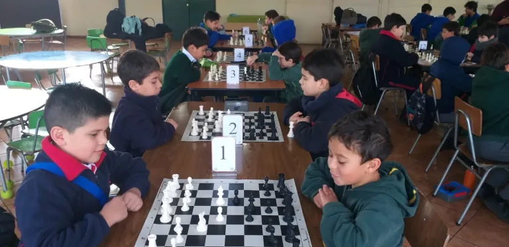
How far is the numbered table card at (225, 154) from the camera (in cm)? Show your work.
Edge pixels: (223, 136), (223, 172)
True size ≈ 14.6 cm
Size in the image = 172 − 136 = 36 px
Focal length ≈ 380 px
Distance = focal length × true size / size in the image = 380 × 14.6 / 36 = 154.1 cm
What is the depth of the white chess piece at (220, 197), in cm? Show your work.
Edge pixels: (219, 185), (221, 205)
True size ≈ 7.0 cm
Size in the image = √((221 − 219)² + (205 − 185)²) = 20 px
Distance = focal length × true size / size in the image = 380 × 7.0 / 20 = 133.0 cm
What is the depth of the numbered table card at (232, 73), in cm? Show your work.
Edge pixels: (232, 64), (232, 84)
True size ≈ 16.2 cm
Size in the image = 84 − 64 = 20 px
Distance = focal length × true size / size in the image = 380 × 16.2 / 20 = 307.8 cm
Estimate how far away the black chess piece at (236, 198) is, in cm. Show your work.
Edge pixels: (235, 189), (237, 205)
True size ≈ 5.6 cm
Size in the image = √((237 − 235)² + (205 − 189)²) = 16 px
Distance = focal length × true size / size in the image = 380 × 5.6 / 16 = 133.0 cm
